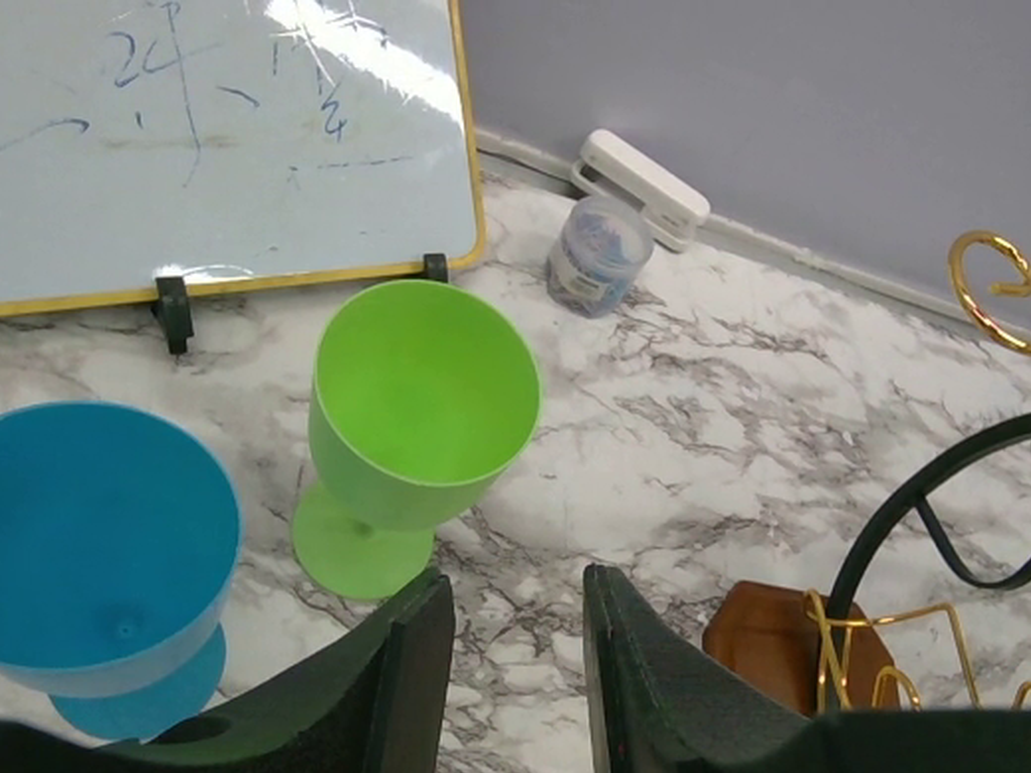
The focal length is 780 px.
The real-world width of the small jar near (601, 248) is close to 5.3 centimetres.
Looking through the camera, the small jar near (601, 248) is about 49.1 centimetres away.
